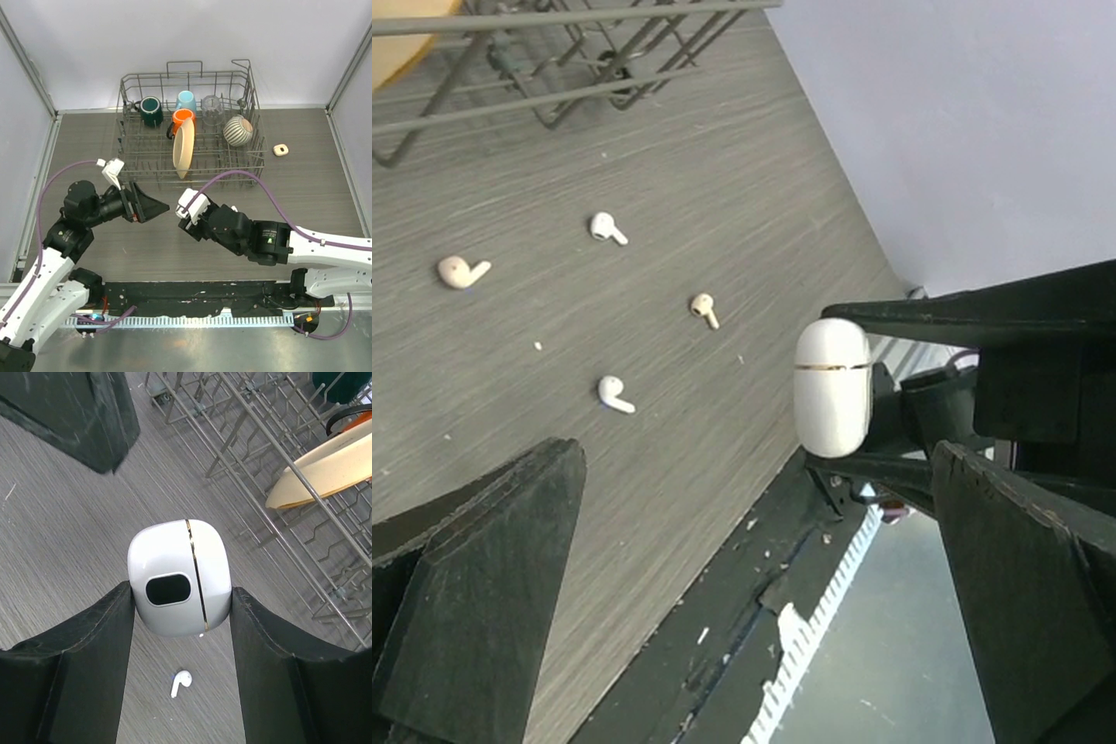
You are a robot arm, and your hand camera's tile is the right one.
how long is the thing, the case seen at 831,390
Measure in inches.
close to 1.7 inches
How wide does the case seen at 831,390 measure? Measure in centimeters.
Something like 2.5 centimeters.
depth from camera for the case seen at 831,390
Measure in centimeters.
It's roughly 18.0 centimeters from the lens.
